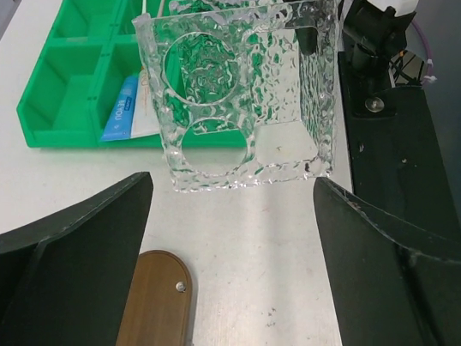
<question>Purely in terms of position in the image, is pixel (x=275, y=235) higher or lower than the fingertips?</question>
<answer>lower</answer>
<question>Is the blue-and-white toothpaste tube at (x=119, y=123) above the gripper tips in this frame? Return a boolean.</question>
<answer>true</answer>
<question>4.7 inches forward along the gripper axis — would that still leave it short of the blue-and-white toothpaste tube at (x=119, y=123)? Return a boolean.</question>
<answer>true</answer>
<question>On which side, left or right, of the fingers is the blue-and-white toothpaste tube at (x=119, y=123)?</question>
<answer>left</answer>
